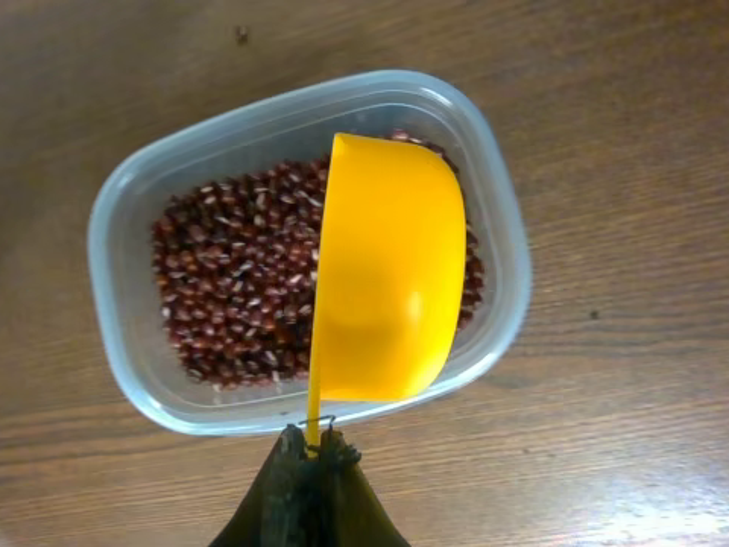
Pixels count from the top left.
Give an estimate of the distance between the spot at (401, 502) and the spot at (362, 432). (Unit: millimeters) Return JSON.
Answer:
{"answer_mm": 38}
Give me the depth of the spot at (163, 458). (Unit: millimeters) Return JSON.
Answer:
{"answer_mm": 257}
For the log: distance between the spot at (418, 456) and the spot at (73, 397) in millimeters? Return JSON.
Answer:
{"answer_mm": 193}
Compute the depth of the spot at (523, 351) in camera coordinates. (Unit: millimeters) Return JSON.
Answer:
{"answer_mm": 240}
How far off is the spot at (169, 502) from whoever took this picture in millimeters? Return JSON.
Answer:
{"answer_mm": 255}
Calculate the distance from the spot at (163, 458) to the spot at (169, 502). (Unit: millimeters) Return JSON.
Answer:
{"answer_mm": 23}
